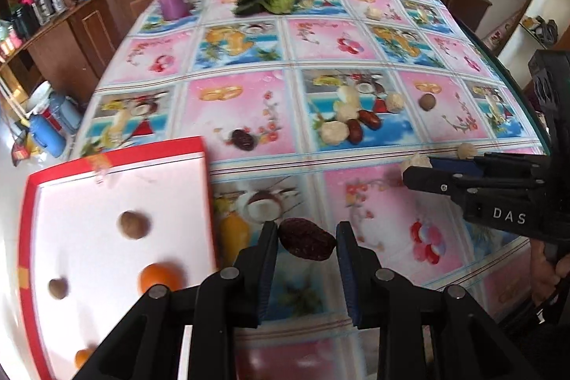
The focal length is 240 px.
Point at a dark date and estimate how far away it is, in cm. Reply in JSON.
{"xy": [305, 238], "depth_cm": 11.6}
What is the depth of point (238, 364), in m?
0.136
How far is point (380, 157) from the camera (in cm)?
24.7
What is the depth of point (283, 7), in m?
0.355
